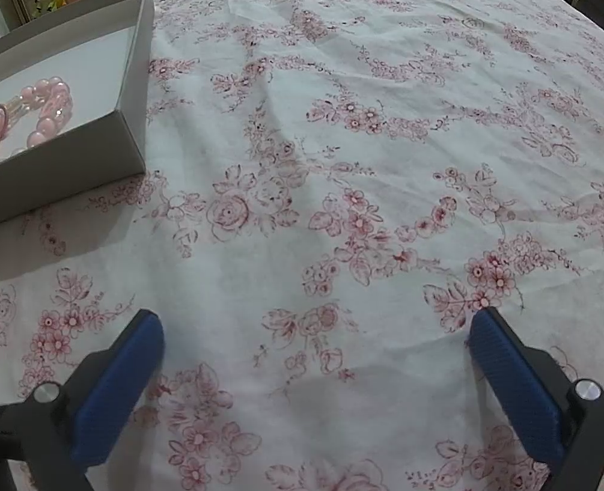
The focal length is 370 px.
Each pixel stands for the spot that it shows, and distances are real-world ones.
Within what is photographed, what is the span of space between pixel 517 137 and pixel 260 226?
13.4 centimetres

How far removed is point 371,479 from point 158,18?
0.328 m

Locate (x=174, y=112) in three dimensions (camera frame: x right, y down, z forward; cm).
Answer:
(-6.7, -6.8, 17.5)

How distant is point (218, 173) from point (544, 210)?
0.142 metres

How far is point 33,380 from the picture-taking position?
10.6 cm

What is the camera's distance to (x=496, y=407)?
0.319 ft

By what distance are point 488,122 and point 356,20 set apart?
0.415 ft

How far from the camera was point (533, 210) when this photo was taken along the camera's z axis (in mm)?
135

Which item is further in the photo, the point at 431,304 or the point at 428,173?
the point at 428,173

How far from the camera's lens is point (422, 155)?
15.2 centimetres

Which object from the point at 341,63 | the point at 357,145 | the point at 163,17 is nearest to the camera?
the point at 357,145

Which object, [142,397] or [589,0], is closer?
[142,397]

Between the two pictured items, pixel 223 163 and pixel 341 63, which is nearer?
pixel 223 163

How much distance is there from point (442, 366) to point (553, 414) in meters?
0.047

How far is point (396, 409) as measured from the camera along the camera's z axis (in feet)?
0.329

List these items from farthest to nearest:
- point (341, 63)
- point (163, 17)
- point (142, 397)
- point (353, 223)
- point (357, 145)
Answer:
point (163, 17), point (341, 63), point (357, 145), point (353, 223), point (142, 397)

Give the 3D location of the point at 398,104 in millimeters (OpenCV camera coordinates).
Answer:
(48, -70, 170)

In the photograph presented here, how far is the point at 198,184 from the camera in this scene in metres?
0.149

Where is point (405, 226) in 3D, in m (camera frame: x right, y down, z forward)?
(0.039, -0.007, 0.134)

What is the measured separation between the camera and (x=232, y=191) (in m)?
0.146

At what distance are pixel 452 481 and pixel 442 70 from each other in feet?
0.670

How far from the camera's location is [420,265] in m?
0.125

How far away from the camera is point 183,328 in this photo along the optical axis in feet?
0.385
